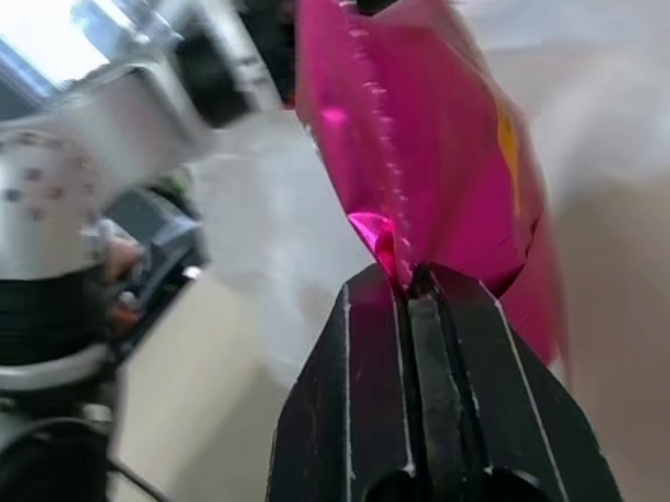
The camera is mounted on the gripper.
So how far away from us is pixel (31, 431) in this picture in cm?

About 28.3cm

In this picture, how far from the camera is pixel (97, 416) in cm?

About 30.3cm

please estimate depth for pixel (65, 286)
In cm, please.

About 28.5cm

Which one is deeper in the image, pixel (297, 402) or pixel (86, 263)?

Pixel (86, 263)

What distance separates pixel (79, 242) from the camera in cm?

About 28.6cm

